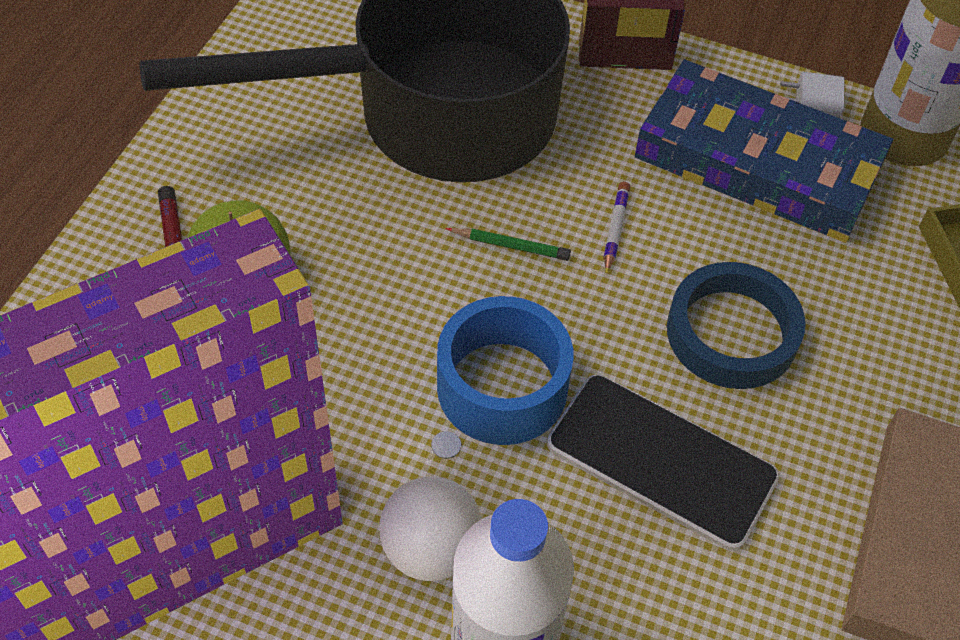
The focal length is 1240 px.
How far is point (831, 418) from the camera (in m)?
0.89
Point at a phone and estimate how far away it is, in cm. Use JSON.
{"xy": [664, 461], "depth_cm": 86.0}
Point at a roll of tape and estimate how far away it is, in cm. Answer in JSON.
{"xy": [752, 288], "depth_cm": 94.4}
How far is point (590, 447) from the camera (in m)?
0.86
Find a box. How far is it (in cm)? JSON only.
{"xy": [630, 33], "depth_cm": 105.7}
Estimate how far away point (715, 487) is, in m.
0.85
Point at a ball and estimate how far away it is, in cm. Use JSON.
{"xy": [427, 526], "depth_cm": 76.6}
